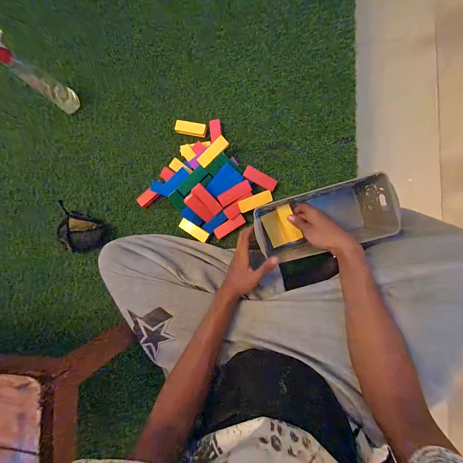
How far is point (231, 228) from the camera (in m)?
0.543
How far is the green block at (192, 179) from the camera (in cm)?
53.3
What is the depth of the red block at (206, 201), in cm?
52.5
